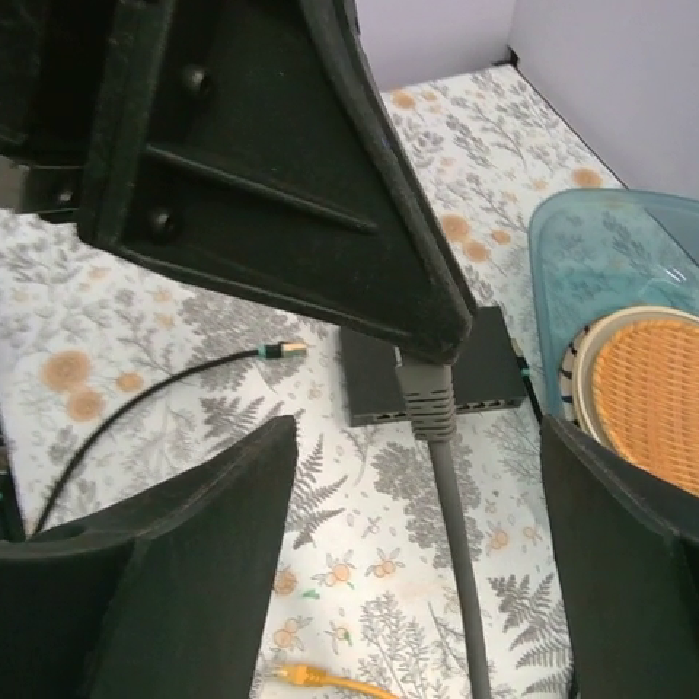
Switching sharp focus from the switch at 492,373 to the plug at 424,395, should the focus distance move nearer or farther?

nearer

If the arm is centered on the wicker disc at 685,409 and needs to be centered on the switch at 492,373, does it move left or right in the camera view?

left

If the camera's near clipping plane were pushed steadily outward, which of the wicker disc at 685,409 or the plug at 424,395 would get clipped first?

the plug

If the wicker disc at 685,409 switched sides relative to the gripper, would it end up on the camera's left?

yes

